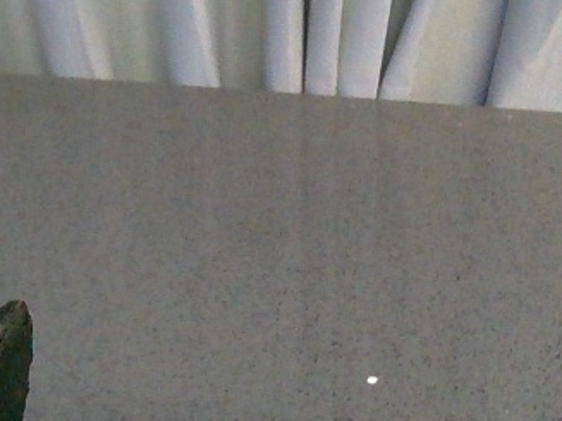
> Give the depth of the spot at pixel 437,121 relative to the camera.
about 635 millimeters
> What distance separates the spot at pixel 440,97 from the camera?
about 667 millimeters
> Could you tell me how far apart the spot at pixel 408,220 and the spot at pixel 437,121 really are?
about 163 millimeters
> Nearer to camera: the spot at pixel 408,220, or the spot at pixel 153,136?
the spot at pixel 408,220
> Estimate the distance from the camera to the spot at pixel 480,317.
about 427 millimeters
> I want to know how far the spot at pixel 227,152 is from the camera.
about 592 millimeters
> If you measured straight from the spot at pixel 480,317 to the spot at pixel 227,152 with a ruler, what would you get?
about 263 millimeters
